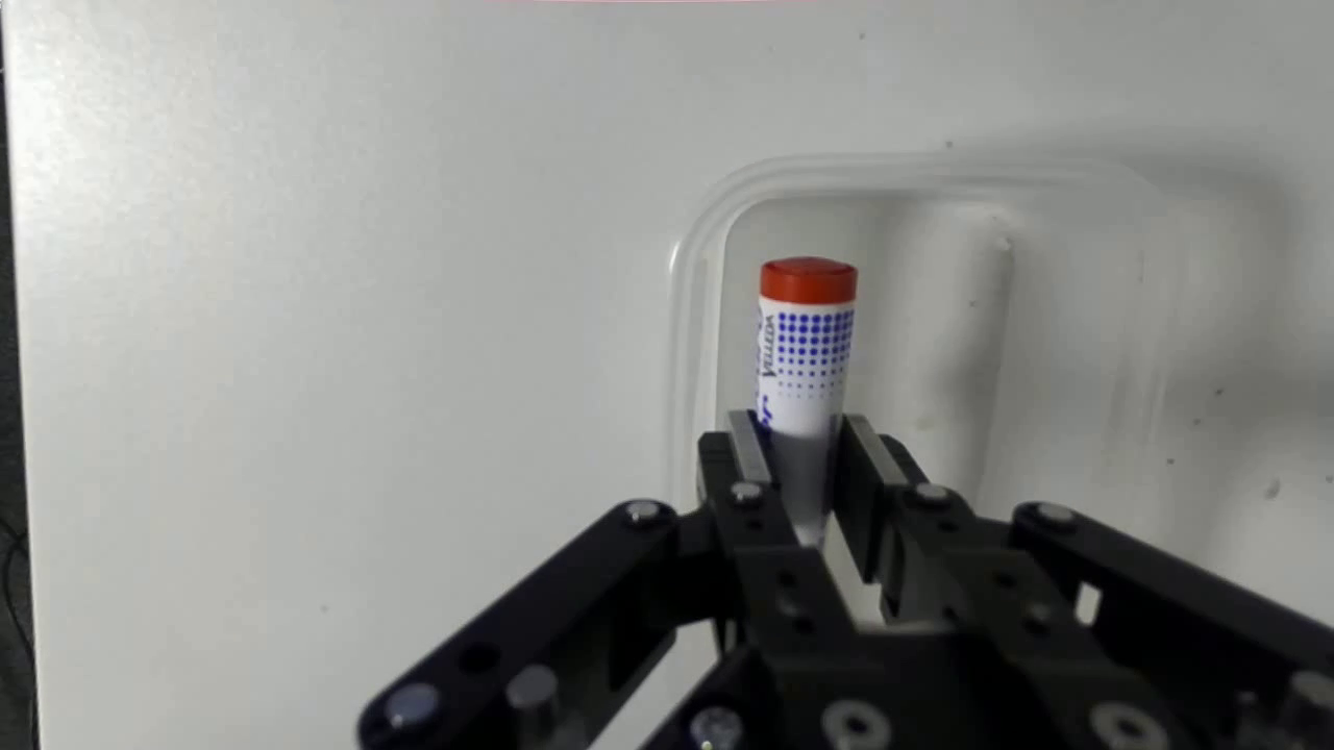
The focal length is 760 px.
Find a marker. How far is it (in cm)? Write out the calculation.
Location: (808, 284)
Endpoints: (756, 397), (842, 404)
Size in the image = √((842 - 756)² + (404 - 397)²) = 86 px
Physical size ≈ 1.8 cm
Depth = focal length · physical size / size in the image = 760 · 1.8 / 86 = 15.9 cm
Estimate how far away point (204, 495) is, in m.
0.256
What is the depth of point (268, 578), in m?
0.266
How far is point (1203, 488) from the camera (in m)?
0.240
